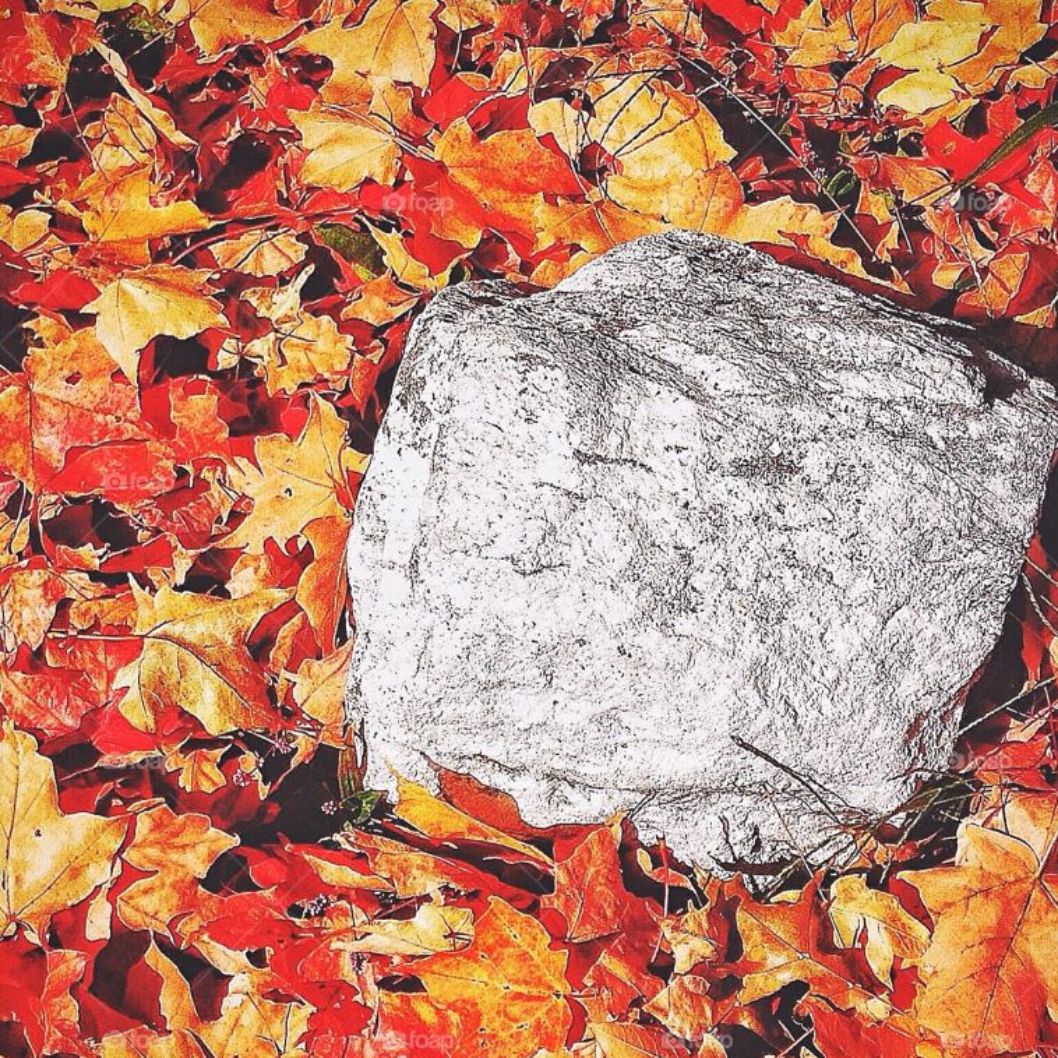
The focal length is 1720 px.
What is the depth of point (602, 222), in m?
0.798
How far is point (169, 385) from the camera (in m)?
0.779
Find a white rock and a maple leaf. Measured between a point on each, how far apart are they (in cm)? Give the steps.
White rock: pixel (687, 545), depth ~ 62.7 cm
Maple leaf: pixel (1030, 956), depth ~ 61.8 cm
Gap in the image plane ~ 19.4 cm
Depth gap = 62.7 - 61.8 = 0.9 cm
Total distance = sqrt(gap in the image plane**2 + depth gap**2) = sqrt(19.4**2 + 0.9**2) = 19.4 cm
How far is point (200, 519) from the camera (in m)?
0.759
